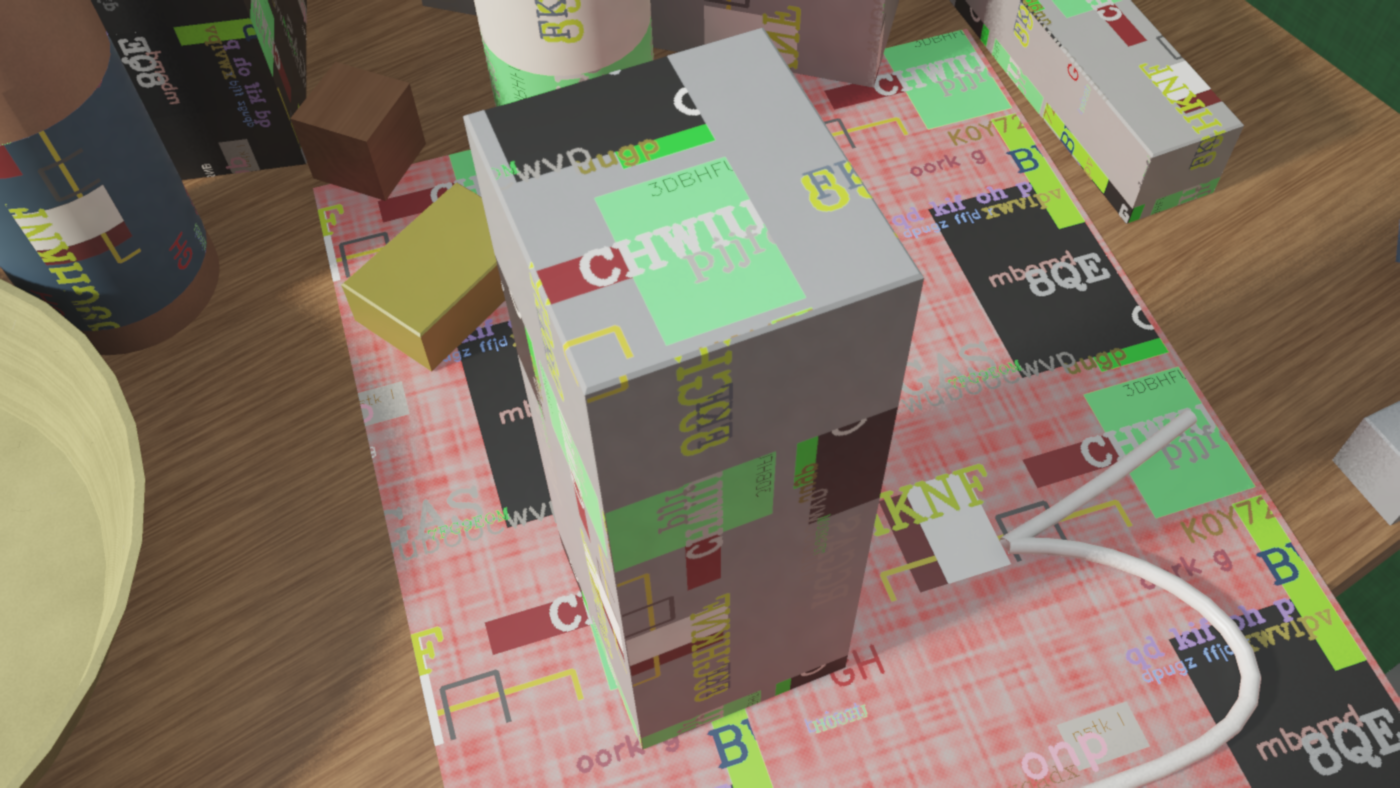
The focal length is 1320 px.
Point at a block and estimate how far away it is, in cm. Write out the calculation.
Location: (431, 280)
Endpoints: (397, 235), (478, 326)
Size in pixels = √((478 − 397)² + (326 − 235)²) = 122 px
True size ≈ 4.4 cm
Depth = focal length × true size ÷ size in pixels = 1320 × 4.4 ÷ 122 = 47.6 cm
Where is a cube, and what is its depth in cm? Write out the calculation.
Location: (359, 130)
Endpoints: (297, 110), (421, 149)
Size in pixels = √((421 − 297)² + (149 − 110)²) = 130 px
True size ≈ 4.9 cm
Depth = focal length × true size ÷ size in pixels = 1320 × 4.9 ÷ 130 = 49.8 cm
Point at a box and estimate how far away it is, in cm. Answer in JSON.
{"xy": [702, 365], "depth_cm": 23.7}
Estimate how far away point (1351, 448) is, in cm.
42.9
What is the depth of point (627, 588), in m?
0.298
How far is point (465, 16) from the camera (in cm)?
56.9
